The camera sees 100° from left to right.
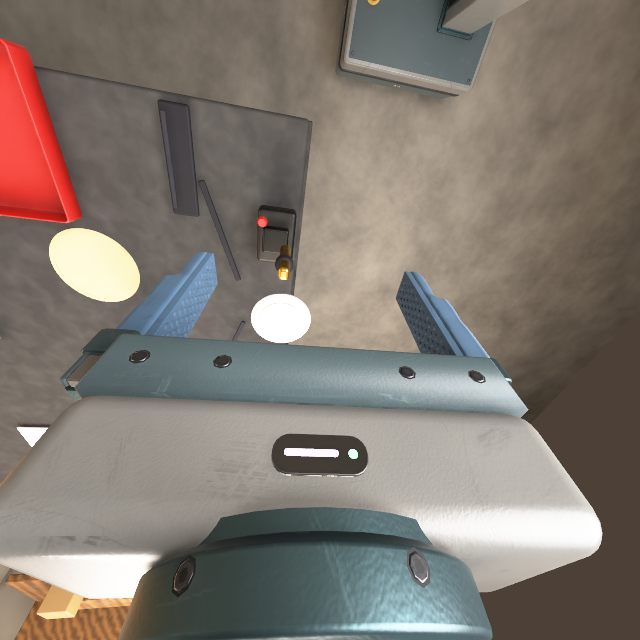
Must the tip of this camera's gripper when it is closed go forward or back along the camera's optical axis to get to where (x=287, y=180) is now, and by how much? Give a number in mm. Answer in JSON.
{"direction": "forward", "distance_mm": 474}

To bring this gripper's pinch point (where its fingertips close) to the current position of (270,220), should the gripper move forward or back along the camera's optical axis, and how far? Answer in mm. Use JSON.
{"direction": "forward", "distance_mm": 458}

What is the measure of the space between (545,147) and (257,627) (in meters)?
2.02

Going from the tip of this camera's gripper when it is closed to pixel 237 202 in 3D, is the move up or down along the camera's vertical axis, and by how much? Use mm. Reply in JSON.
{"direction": "up", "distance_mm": 262}

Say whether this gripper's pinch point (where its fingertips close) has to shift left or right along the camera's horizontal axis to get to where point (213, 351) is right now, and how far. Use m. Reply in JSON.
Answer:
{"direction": "left", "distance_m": 0.023}

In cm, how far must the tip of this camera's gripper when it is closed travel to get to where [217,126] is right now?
59.9

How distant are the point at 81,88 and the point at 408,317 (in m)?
0.77

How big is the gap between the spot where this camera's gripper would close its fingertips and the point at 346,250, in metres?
1.51

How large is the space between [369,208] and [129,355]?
62.29 inches

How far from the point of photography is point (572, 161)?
1.43 metres

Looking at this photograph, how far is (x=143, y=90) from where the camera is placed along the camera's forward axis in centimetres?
52.7

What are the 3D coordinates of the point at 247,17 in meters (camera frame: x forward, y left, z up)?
(1.043, 0.283, 1.181)

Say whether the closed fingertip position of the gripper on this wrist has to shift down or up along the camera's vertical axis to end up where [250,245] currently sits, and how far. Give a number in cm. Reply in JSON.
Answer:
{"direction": "up", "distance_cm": 17.4}

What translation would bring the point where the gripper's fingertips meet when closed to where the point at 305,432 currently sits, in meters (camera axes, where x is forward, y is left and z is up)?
(-0.105, -0.003, -0.050)

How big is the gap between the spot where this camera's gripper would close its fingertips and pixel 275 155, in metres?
0.57

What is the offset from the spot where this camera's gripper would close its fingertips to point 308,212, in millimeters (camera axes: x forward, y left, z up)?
(1308, 58, 566)

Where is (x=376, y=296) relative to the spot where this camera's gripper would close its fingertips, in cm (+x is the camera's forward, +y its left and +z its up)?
(164.9, -38.9, 13.3)

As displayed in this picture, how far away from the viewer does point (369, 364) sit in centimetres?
7.6

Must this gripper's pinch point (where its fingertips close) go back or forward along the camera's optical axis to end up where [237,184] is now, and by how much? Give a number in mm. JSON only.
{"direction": "forward", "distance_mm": 471}

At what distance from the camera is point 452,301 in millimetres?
1885
